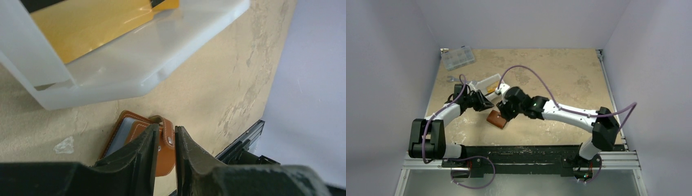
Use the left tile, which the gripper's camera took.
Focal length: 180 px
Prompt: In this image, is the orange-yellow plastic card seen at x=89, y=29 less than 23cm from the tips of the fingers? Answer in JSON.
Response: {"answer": true}

